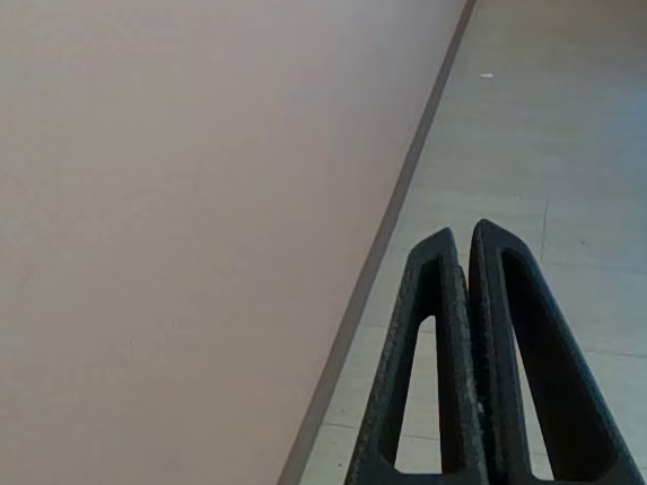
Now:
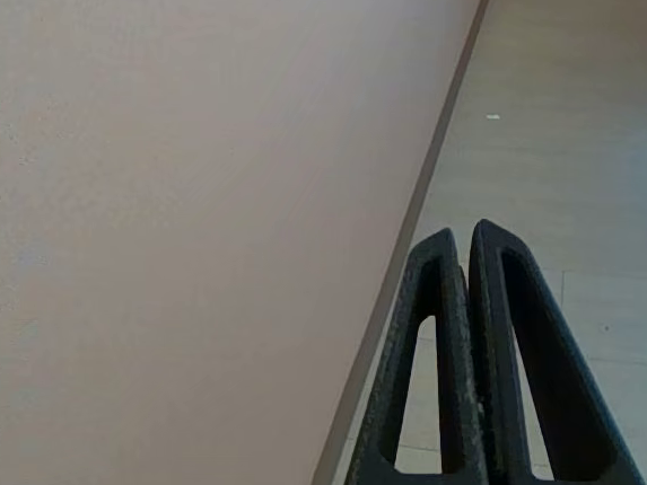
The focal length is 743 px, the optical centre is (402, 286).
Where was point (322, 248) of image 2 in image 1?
[341, 151]
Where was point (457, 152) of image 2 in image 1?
[455, 106]
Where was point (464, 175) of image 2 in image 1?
[461, 124]
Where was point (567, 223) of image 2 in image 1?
[551, 163]
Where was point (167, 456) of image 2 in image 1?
[234, 261]
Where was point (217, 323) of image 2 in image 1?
[267, 175]
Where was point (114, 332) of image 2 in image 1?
[206, 147]
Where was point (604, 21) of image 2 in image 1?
out of view
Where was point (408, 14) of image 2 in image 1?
out of view
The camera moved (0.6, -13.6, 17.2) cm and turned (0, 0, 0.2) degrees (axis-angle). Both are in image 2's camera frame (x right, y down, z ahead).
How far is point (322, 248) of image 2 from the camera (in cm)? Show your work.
Match in image 1: (341, 151)
Lens distortion: small
Without the rotation = (341, 151) rotated by (0, 0, -0.2) degrees = (341, 151)
Shift in y = 151 - 248 = -97 px
Pixels from centre = 151 - 286 = -135 px
Depth = (focal length * move down - pixels from centre * move ahead) / shift = (743 * (-13.6) - (-135) * 17.2) / (-97) = (-10104.8 - (-2322)) / (-97) = -7782.8 / (-97) = 80.2 cm
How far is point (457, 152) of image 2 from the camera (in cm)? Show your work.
Match in image 1: (455, 106)
Lens distortion: small
Without the rotation = (455, 106) rotated by (0, 0, -0.2) degrees = (454, 106)
Shift in y = 106 - 152 = -46 px
Pixels from centre = 106 - 286 = -180 px
Depth = (focal length * move down - pixels from centre * move ahead) / shift = (743 * (-13.6) - (-180) * 17.2) / (-46) = (-10104.8 - (-3096)) / (-46) = -7008.8 / (-46) = 152.4 cm
